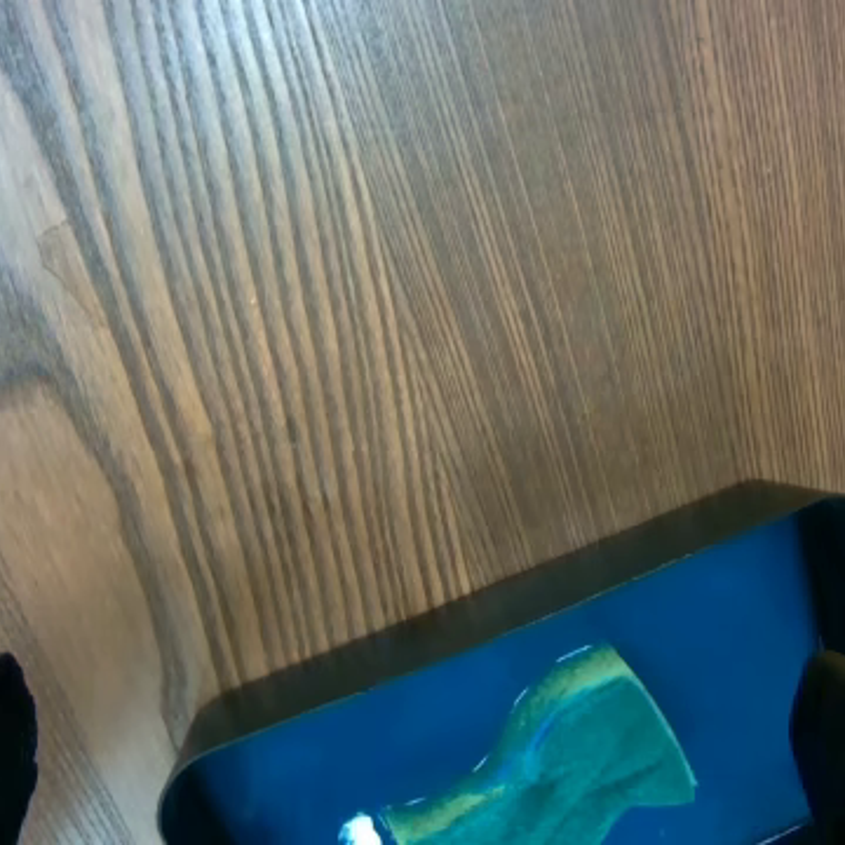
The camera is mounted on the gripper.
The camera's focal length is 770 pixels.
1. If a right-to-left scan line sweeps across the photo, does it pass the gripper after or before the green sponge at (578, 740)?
after
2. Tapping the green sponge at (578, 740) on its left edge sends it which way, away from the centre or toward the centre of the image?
away from the centre
